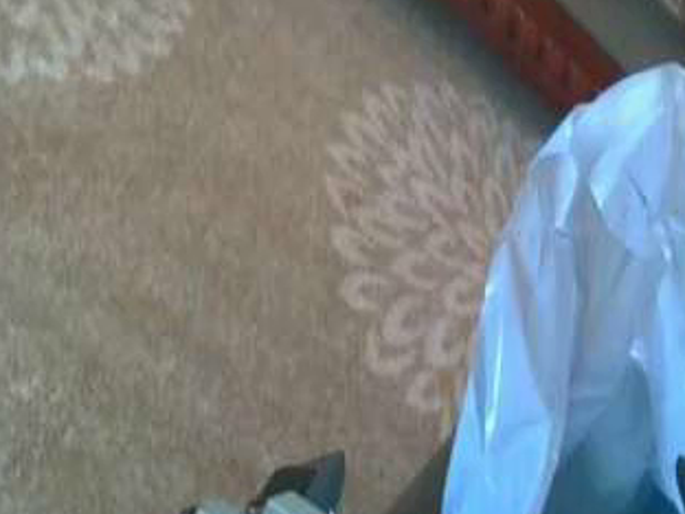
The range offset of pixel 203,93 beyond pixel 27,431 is 8 inches.
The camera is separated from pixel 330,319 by 26 inches.
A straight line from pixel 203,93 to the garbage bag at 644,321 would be 21 inches long.
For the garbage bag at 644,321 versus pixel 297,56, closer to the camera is the garbage bag at 644,321.
